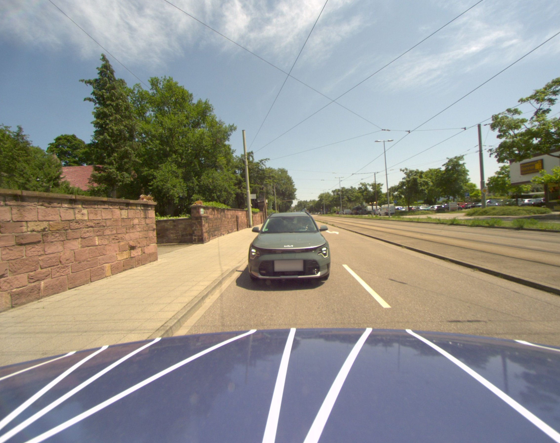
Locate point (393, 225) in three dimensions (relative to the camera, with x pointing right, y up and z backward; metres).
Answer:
(10.20, -0.37, -19.54)

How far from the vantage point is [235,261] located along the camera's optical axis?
26.4 feet

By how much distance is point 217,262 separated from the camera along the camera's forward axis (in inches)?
316

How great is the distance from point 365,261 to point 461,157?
42962 millimetres

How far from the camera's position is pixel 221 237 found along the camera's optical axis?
15.5m

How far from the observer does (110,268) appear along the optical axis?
5973 mm

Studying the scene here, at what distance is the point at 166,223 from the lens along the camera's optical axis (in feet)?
41.8

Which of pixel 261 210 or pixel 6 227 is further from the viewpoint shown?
pixel 261 210

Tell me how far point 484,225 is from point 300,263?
1441cm

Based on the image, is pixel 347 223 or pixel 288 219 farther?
pixel 347 223

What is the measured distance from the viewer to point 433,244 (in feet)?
30.1

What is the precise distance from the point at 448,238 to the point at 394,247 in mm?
3235

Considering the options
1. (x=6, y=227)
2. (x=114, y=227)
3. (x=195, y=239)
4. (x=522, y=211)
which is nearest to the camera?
(x=6, y=227)

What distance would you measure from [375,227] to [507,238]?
33.2ft

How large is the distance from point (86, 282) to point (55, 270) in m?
0.77

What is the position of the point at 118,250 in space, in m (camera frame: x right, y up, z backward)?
(-4.25, -0.76, -6.25)

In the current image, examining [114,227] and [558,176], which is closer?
[114,227]

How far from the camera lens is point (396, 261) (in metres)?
7.22

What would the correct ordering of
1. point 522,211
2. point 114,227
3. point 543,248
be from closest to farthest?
point 114,227
point 543,248
point 522,211

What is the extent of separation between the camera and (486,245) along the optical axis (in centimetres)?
828

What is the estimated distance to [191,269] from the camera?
7.05 metres

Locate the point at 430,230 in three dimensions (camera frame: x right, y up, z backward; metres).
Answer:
(10.09, -0.56, -14.44)

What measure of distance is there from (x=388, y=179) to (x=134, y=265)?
93.5 ft
